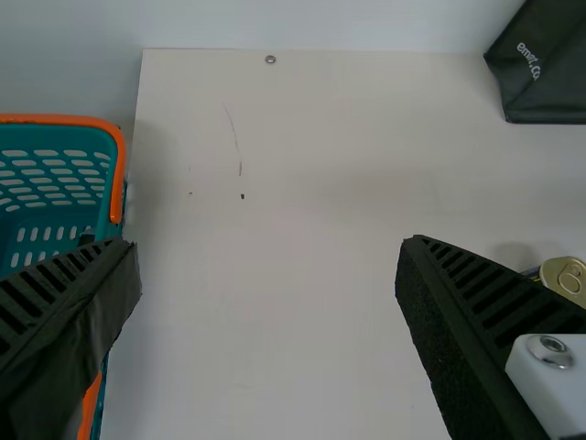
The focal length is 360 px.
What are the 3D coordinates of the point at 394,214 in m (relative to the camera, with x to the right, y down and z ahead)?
(0.117, 0.000, 0.414)

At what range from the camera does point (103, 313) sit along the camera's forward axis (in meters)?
0.089

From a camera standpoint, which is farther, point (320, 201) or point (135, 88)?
point (135, 88)

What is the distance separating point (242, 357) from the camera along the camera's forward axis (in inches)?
13.44

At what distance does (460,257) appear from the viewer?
98mm

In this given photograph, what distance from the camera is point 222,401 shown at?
32.5 cm

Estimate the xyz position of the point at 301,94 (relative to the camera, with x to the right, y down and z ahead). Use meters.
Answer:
(0.011, -0.157, 0.471)

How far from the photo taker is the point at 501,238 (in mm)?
412

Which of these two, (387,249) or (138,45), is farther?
(138,45)

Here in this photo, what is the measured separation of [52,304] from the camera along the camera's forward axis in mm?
80

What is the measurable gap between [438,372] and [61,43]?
563 mm

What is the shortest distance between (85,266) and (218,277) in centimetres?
27.8

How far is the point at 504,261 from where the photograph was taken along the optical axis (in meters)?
0.401

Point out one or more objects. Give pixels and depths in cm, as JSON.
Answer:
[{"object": "tin", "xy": [569, 275], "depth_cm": 33.8}]

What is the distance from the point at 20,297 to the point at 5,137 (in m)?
0.409

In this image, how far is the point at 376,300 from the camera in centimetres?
37.3

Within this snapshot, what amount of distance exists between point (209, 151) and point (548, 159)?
0.434 m

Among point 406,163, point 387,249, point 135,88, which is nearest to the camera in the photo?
point 387,249
